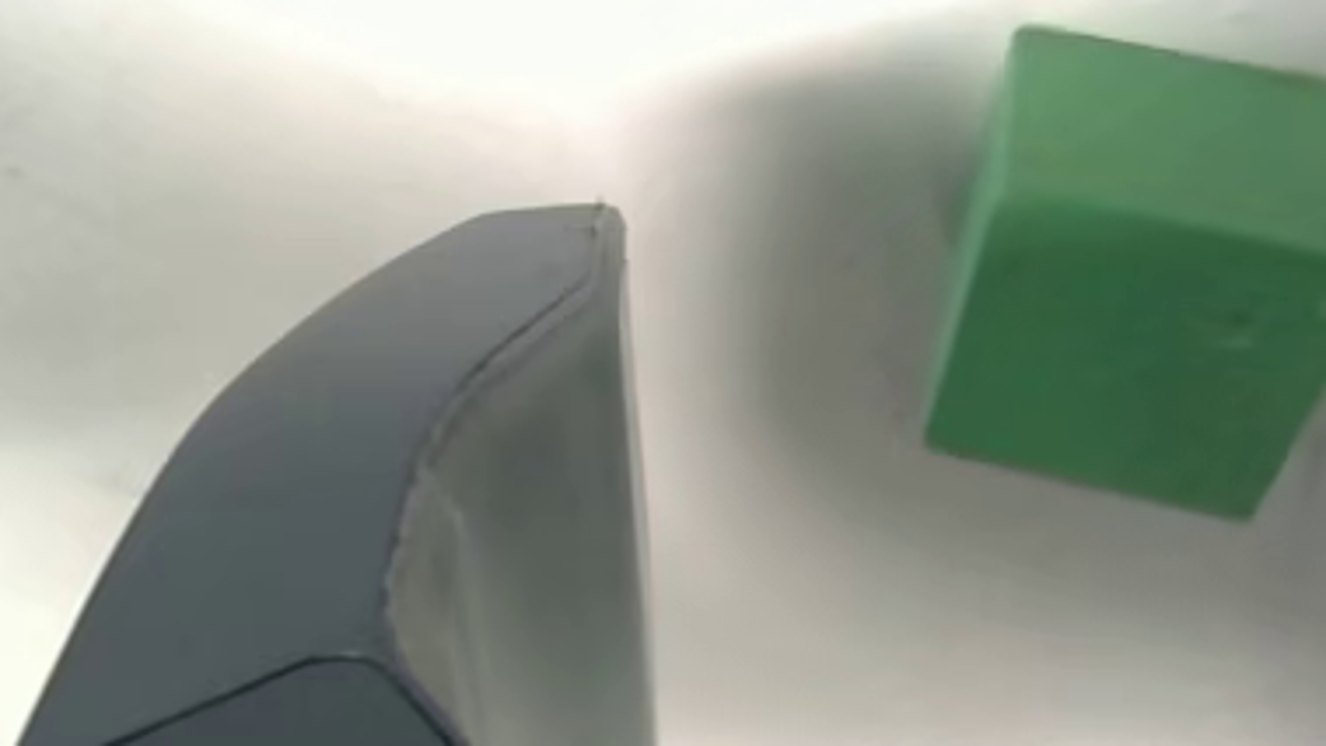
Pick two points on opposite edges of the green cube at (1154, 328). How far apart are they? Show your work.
Real span ≈ 5.3 cm
Edge pixels: (1117, 490), (1218, 60)
Span in the image = √((1218 - 1117)² + (490 - 60)²) = 442 px
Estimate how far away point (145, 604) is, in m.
0.083
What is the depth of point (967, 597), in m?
0.242
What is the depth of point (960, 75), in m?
0.180
